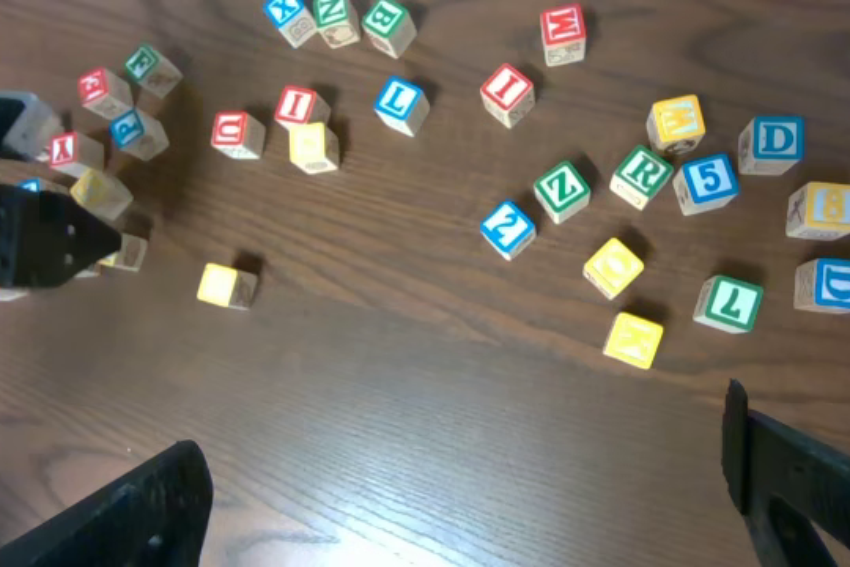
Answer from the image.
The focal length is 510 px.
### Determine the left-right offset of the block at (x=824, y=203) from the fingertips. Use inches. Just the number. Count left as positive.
-9

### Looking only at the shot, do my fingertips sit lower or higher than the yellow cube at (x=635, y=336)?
lower

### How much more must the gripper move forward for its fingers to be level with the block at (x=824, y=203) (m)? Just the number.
0.25

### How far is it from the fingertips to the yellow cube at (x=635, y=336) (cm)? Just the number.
27

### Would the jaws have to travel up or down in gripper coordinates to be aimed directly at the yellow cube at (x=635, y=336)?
down

